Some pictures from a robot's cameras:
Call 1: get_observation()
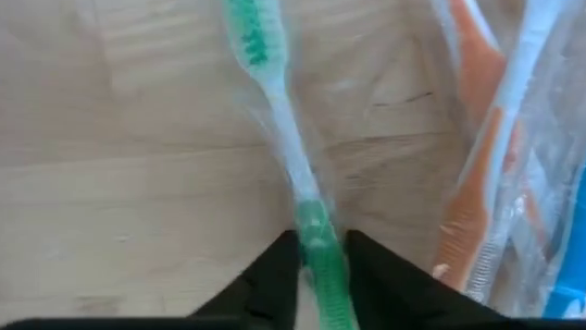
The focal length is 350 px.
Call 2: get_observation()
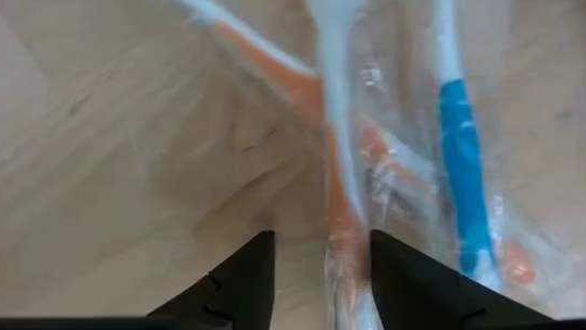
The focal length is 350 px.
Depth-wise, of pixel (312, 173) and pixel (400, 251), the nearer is pixel (400, 251).
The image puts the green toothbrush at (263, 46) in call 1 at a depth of 0.094 metres.
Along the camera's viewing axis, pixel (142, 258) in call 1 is 0.121 metres out.
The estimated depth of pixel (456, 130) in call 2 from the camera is 0.112 metres.
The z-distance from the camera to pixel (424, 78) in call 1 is 0.092 metres.
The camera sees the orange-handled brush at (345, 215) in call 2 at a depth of 0.115 metres.
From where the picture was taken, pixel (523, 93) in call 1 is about 0.090 metres away.
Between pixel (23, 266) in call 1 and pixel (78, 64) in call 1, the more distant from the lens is pixel (23, 266) in call 1.
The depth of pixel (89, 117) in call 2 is 0.100 metres.
